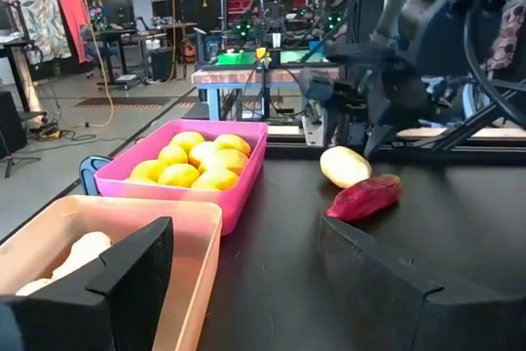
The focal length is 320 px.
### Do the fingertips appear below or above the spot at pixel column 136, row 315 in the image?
Above.

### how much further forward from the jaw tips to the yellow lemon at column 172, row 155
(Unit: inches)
15.3 in.

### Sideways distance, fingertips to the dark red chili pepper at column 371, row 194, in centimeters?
Right 17.7 cm.

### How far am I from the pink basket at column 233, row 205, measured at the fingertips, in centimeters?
25.8 cm.

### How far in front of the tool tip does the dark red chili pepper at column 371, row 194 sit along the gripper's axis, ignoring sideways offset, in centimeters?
26.7 cm.

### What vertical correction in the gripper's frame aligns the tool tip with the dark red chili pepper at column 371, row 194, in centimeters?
Down 9.8 cm.

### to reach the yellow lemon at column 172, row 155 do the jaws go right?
No.

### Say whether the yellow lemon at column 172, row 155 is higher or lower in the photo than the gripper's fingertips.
Higher.

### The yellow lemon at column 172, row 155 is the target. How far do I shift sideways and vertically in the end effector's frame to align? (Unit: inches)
Left 3.5 in, down 3.3 in.

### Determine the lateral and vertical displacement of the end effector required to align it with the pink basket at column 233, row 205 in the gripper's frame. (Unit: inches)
Right 0.1 in, down 3.9 in.

